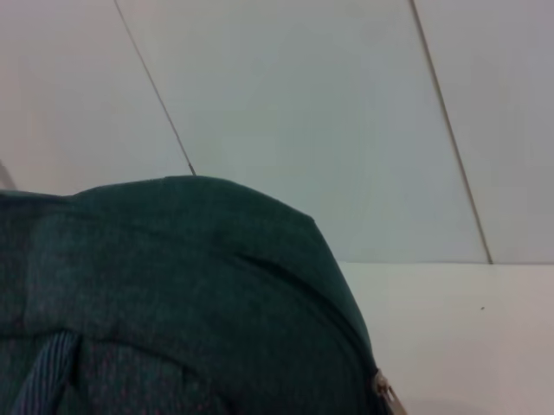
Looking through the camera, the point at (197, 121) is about 24.6 inches away.
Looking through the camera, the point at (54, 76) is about 31.3 inches away.
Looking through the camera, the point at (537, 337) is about 14.6 inches away.
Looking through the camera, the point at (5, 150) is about 42.6 inches away.
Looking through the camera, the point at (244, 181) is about 24.5 inches away.
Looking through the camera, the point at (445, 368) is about 15.3 inches away.
